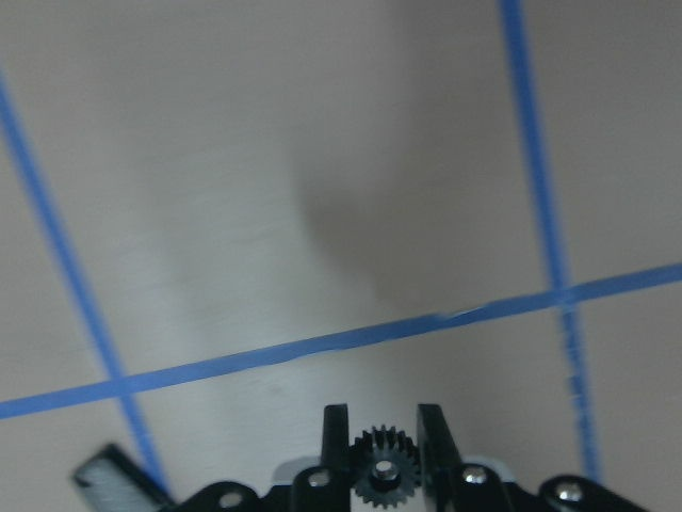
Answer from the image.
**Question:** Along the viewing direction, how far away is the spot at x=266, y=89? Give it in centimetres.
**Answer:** roughly 23.2 cm

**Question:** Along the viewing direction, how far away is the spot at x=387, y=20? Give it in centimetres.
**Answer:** roughly 22.5 cm

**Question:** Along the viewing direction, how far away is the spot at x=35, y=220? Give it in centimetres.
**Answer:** roughly 24.5 cm

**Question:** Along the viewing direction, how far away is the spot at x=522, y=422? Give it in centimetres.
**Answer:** roughly 27.6 cm

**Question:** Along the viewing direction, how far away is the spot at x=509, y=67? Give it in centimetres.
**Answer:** roughly 23.1 cm

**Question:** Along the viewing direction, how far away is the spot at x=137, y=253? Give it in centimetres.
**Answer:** roughly 25.0 cm

